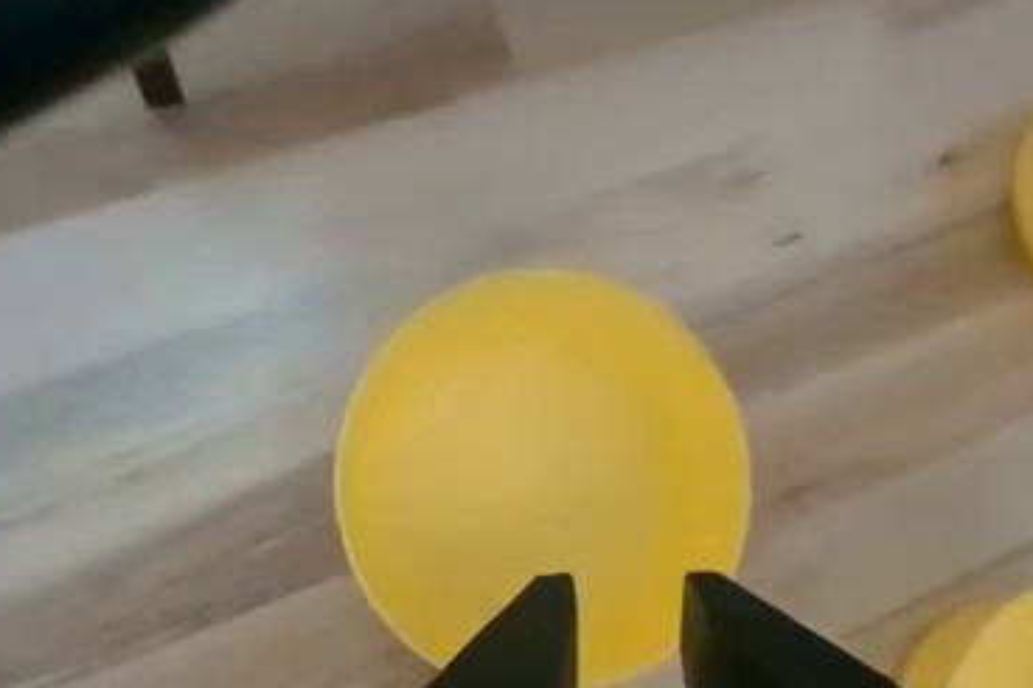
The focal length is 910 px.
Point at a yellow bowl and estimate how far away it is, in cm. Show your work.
Pixel: (543, 436)
Endpoints: (341, 440), (748, 509)
Apparent size = √((748 − 341)² + (509 − 440)²) = 413 px
Actual size ≈ 12.0 cm
Depth = focal length × actual size ÷ apparent size = 910 × 12.0 ÷ 413 = 26.4 cm
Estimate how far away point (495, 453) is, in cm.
29.0
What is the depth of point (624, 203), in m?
0.32
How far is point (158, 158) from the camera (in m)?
0.28
